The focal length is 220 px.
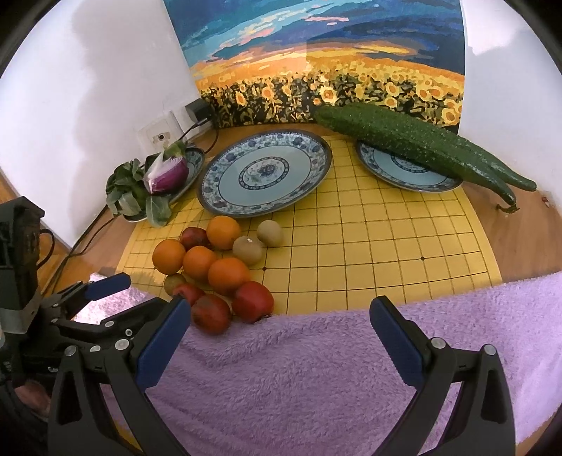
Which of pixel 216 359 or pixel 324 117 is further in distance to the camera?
pixel 324 117

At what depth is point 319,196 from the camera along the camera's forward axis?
9.09 inches

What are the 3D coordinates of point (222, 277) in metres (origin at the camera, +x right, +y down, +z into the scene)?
(-0.047, 0.034, 0.165)

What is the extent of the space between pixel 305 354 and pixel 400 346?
81 mm

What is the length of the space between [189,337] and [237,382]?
0.058m

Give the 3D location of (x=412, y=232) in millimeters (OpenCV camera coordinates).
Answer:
(124, -3, 178)

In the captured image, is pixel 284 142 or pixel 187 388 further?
pixel 284 142

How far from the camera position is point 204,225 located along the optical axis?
9.81 inches

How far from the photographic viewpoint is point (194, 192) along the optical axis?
29.7 centimetres

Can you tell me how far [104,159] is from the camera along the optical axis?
0.333 m

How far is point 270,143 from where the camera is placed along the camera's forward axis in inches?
12.24

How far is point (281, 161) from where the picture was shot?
0.279 metres

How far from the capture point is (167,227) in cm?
26.9

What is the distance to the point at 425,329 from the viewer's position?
12.0 centimetres

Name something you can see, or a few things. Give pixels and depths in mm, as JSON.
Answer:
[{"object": "purple towel", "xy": [316, 368], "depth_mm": 126}, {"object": "big blue-patterned plate", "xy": [263, 175], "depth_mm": 269}, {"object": "cut red onion", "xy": [169, 174], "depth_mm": 258}, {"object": "yellow grid mat", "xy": [369, 246], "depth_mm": 182}, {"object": "fruits", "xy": [214, 270], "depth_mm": 169}]

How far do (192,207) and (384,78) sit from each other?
339 millimetres

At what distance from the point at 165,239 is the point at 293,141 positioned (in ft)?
0.743

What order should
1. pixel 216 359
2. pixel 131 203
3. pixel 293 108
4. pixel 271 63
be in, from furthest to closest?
1. pixel 293 108
2. pixel 271 63
3. pixel 131 203
4. pixel 216 359
